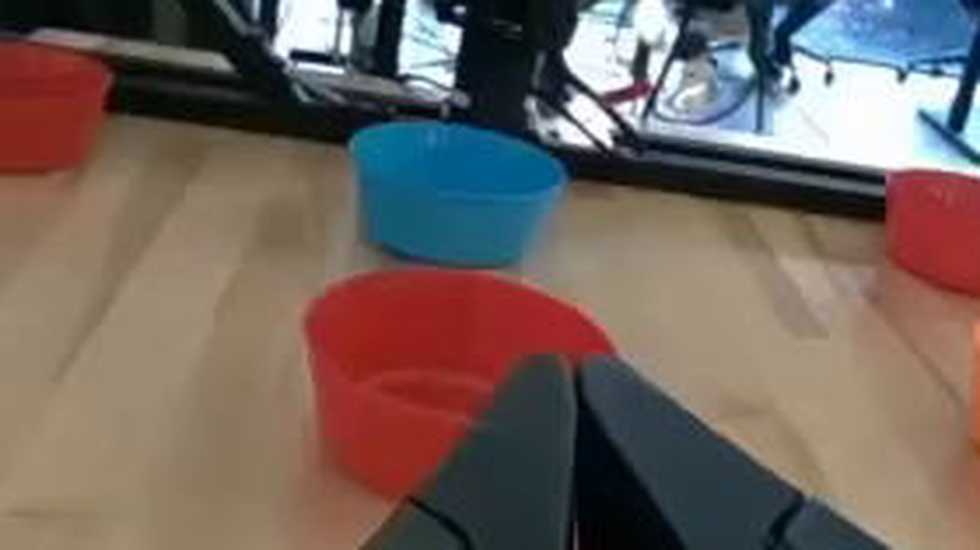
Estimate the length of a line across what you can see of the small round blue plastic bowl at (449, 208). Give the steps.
True size: about 10.5 cm
Opposite edges: (357, 184), (556, 206)
Size in pixels = sqrt((556 - 357)^2 + (206 - 184)^2) = 200 px
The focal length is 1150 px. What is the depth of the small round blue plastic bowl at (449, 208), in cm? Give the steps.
Distance = focal length * true size / size in pixels = 1150 * 10.5 / 200 = 60.4 cm
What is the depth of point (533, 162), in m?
0.663
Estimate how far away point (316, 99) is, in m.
0.763
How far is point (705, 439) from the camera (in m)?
0.086
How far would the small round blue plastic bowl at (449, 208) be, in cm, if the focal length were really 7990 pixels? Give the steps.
Distance = focal length * true size / size in pixels = 7990 * 10.5 / 200 = 419.5 cm
